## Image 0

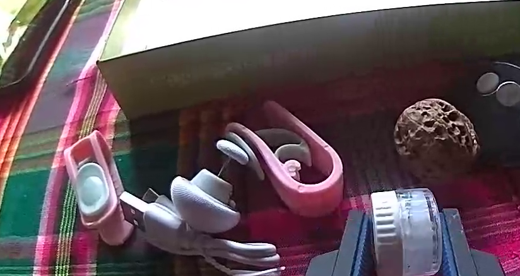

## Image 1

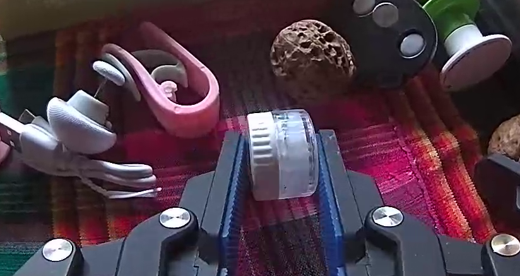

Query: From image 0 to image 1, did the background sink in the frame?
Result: no
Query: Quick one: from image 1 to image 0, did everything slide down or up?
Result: down
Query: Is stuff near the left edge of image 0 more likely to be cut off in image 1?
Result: yes
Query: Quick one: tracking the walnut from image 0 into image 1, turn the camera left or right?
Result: left
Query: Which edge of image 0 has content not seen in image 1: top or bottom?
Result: top
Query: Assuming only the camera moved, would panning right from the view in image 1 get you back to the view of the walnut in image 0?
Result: no
